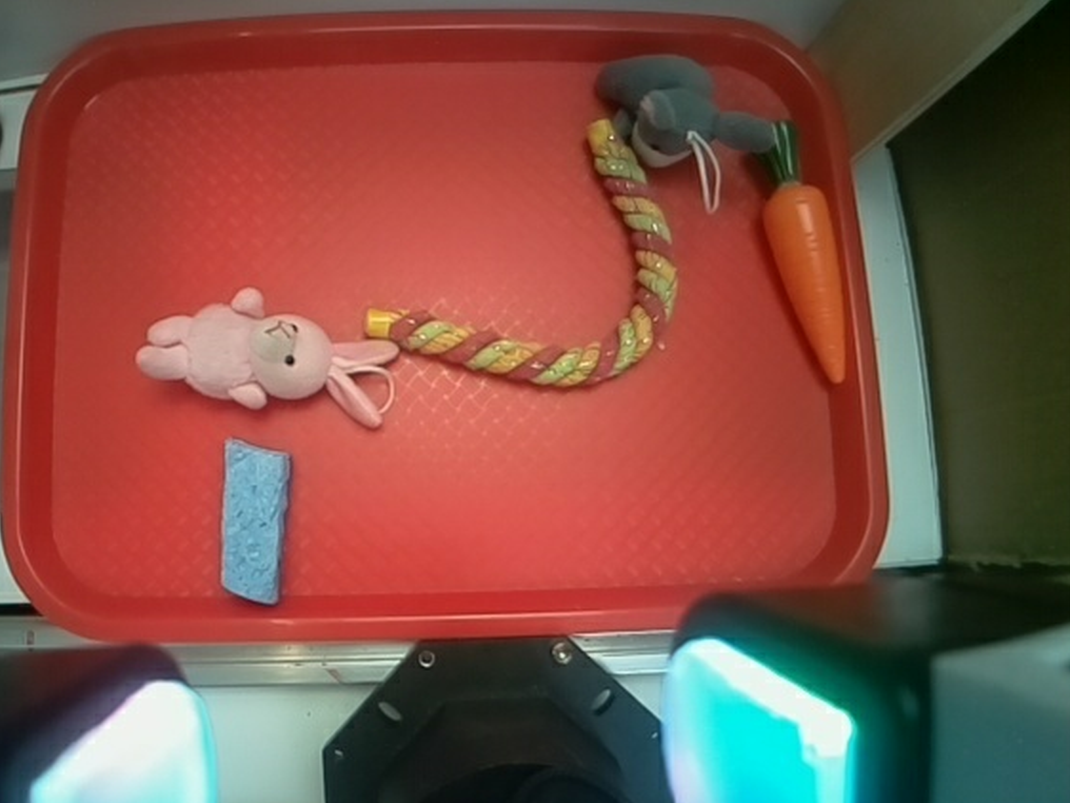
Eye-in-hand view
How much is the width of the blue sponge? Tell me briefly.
Best guess: 29 millimeters.
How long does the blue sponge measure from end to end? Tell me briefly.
Roughly 69 millimeters at its longest.
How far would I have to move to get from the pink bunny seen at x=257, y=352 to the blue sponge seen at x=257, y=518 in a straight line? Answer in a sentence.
I get 75 millimeters.
